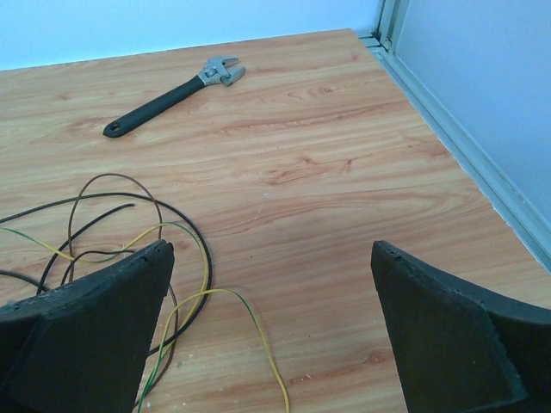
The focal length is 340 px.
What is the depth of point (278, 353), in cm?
21.2
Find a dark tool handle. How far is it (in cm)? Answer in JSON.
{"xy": [146, 112], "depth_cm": 36.7}
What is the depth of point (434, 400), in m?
0.093
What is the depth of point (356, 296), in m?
0.235
